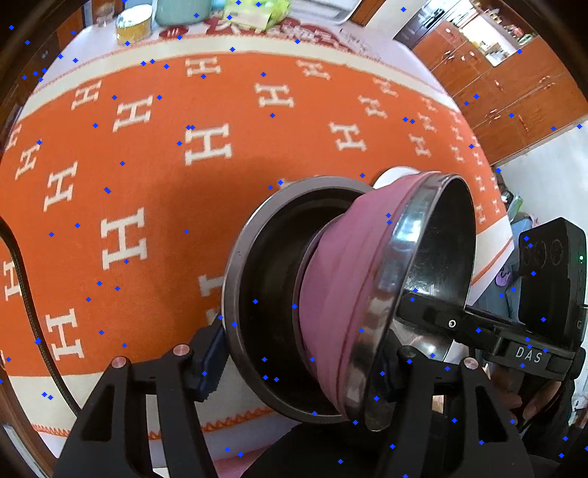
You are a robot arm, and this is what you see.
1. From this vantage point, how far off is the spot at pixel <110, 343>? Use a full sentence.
Looking through the camera, the spot at pixel <110, 343> is about 13.1 centimetres away.
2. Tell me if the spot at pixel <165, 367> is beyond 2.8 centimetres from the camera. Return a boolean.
true
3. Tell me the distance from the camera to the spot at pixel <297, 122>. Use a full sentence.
The picture puts the spot at pixel <297, 122> at a depth of 23.8 centimetres.
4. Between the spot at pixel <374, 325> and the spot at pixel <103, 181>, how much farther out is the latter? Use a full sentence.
Along the depth axis, the spot at pixel <103, 181> lies beyond the spot at pixel <374, 325> by 9.5 centimetres.
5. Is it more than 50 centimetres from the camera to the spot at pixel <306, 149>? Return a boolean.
false
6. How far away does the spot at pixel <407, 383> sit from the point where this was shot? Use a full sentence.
From the viewpoint of this photo, the spot at pixel <407, 383> is 5.9 centimetres away.
